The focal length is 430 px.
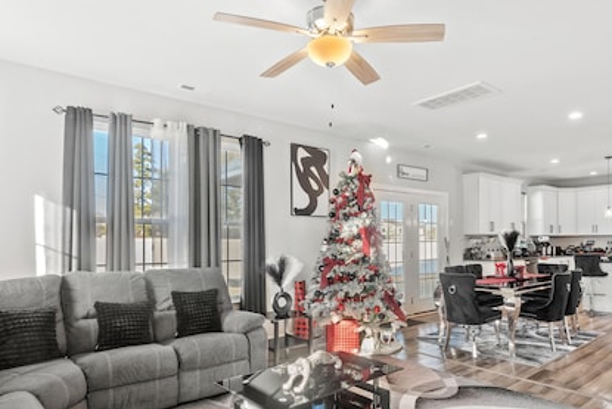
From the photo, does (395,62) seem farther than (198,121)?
No

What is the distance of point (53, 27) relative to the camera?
3.18m

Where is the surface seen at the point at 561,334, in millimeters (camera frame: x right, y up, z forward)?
(3213, -1634, 4971)

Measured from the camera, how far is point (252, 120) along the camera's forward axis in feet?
16.6

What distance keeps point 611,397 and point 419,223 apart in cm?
410

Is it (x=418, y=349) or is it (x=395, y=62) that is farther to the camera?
(x=418, y=349)

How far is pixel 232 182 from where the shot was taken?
4883 millimetres

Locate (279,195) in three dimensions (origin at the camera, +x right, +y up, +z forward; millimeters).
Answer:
(-299, 87, 5180)

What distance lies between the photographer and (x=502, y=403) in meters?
3.04

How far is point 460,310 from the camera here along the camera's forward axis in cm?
432

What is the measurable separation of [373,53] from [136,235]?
2.72 meters

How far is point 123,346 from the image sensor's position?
3.25 metres

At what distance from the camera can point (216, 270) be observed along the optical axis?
13.6ft

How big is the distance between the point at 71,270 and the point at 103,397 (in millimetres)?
1275

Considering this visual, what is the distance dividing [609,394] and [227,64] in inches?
163

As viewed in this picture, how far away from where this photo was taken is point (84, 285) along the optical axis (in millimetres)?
3448

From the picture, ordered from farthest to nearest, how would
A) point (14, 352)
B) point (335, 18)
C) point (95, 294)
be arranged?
point (95, 294)
point (14, 352)
point (335, 18)

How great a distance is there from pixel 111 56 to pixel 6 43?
0.69 metres

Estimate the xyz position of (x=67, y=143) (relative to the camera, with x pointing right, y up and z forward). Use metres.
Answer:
(-2.02, 0.49, 3.89)

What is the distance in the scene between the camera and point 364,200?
16.4 ft

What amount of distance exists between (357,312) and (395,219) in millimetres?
2376

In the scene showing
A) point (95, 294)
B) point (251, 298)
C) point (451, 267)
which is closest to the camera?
point (95, 294)
